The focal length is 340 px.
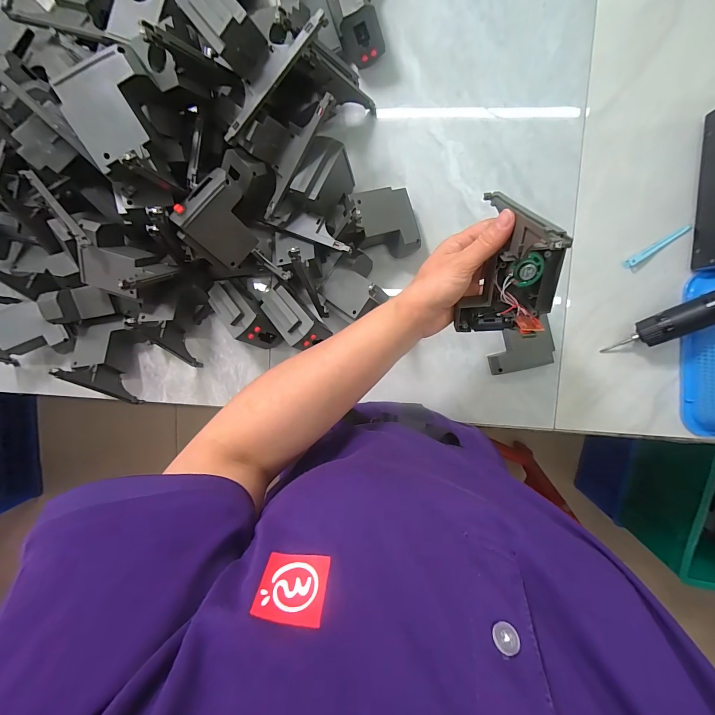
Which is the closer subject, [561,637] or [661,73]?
[561,637]

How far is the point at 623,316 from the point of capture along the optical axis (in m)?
0.444

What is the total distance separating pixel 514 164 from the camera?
438 mm

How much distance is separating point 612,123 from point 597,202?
3.73 inches

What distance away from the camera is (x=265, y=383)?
0.269 metres

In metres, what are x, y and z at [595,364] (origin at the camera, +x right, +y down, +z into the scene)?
(0.317, 0.009, 0.451)

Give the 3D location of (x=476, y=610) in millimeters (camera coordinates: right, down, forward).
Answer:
(53, 114, 152)

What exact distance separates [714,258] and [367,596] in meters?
0.524

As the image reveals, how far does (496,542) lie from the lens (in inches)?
7.29

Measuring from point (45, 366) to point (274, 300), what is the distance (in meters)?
0.408

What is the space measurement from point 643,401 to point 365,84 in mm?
556

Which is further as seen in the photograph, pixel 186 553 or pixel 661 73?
pixel 661 73

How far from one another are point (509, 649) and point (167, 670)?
134 millimetres

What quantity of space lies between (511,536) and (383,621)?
9.1cm

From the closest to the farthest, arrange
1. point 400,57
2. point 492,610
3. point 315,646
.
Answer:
point 315,646, point 492,610, point 400,57

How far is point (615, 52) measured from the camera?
0.419 metres

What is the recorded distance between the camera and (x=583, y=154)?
43.0 cm

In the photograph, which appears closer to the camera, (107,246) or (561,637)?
(561,637)

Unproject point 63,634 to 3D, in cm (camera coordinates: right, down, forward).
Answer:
(-11.5, 10.8, 13.2)

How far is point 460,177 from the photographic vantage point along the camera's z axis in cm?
44.4

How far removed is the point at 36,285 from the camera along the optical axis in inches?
17.07

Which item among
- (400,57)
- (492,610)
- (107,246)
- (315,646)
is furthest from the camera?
(400,57)

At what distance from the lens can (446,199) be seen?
44.7cm
